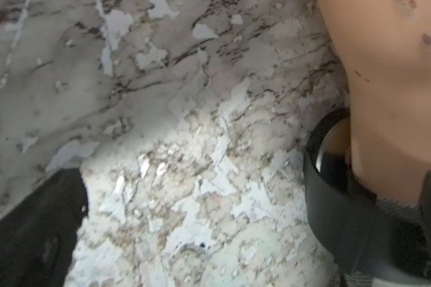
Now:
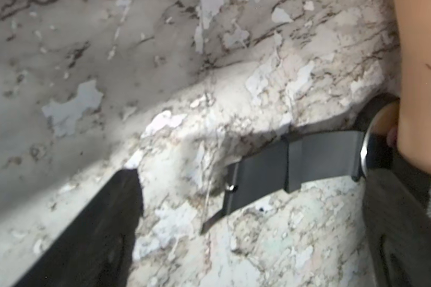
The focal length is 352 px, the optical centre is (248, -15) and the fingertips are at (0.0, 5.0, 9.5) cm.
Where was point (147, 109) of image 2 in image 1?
[51, 139]
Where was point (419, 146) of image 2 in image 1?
[370, 163]
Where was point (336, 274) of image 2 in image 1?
out of view
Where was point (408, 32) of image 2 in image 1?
[334, 38]
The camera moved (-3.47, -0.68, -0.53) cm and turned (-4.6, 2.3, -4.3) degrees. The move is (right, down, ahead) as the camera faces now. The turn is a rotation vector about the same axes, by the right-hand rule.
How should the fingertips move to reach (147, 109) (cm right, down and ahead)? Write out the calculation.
In image 1: (51, 139)
Lens distortion: small
With the camera's turn undone = (51, 139) rotated by (4.6, -2.3, 4.3) degrees = (28, 94)
Parallax in x = 28 - 147 = -119 px
Pixels from centre = 28 - 248 = -220 px
Depth = (focal length * move right - pixels from centre * move ahead) / parallax = (352 * (-3.47) - (-220) * (-0.53)) / (-119) = (-1221.44 - 116.6) / (-119) = -1338.04 / (-119) = 11.2 cm
Right of the camera ~ -3.2 cm
Down from the camera ~ 3.7 cm
From the fingertips = (right, down, depth) - fingertips = (-3.2, 3.7, 11.2) - (0.0, 5.0, 9.5) = (-3.2, -1.3, 1.7) cm
If I closed now, would that point be between the fingertips? no
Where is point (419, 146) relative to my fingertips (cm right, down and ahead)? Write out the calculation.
In image 1: (370, 163)
Lens distortion: small
With the camera's turn undone = (370, 163) rotated by (4.6, -2.3, 4.3) degrees = (338, 135)
Parallax in x = 338 - 419 = -81 px
Pixels from centre = 338 - 248 = 90 px
Depth = (focal length * move right - pixels from centre * move ahead) / parallax = (352 * (-3.47) - 90 * (-0.53)) / (-81) = (-1221.44 - (-47.7)) / (-81) = -1173.74 / (-81) = 14.5 cm
Right of the camera ~ 7.0 cm
Down from the camera ~ 6.2 cm
From the fingertips = (right, down, depth) - fingertips = (7.0, 6.2, 14.5) - (0.0, 5.0, 9.5) = (7.0, 1.2, 5.0) cm
If I closed now, would that point be between the fingertips? no
